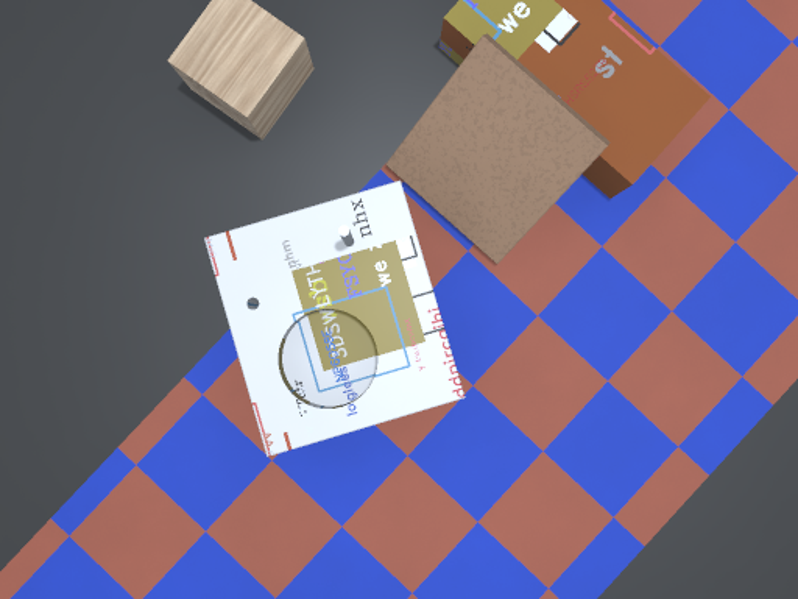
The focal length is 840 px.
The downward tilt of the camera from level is 88°.
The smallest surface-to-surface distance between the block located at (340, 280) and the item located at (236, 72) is 1.8 in.
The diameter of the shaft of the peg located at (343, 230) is 0.2 in.
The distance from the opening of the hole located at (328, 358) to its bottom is 0.6 in.
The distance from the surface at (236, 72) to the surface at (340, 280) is 4.1 in.
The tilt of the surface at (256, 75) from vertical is 90°.
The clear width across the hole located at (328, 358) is 1.8 in.
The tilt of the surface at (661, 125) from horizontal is 0°.
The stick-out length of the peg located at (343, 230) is 1.6 in.
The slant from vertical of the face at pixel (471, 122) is 56°.
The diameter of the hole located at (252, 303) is 0.2 in.
